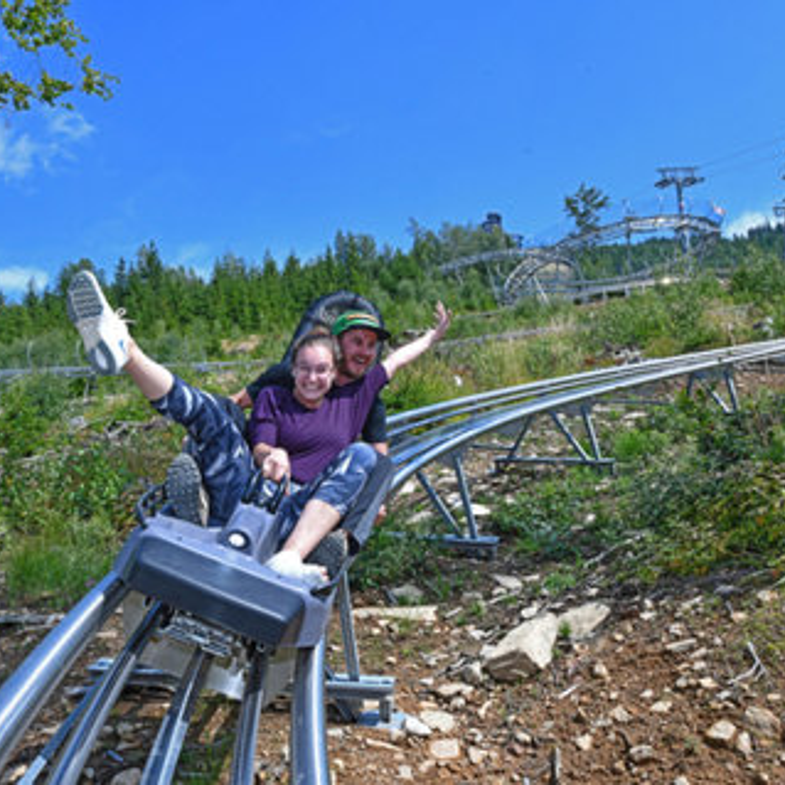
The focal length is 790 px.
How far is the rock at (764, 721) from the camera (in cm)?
268.0
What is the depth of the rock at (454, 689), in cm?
340.8
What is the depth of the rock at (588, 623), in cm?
376.7
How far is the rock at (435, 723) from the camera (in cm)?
316.9
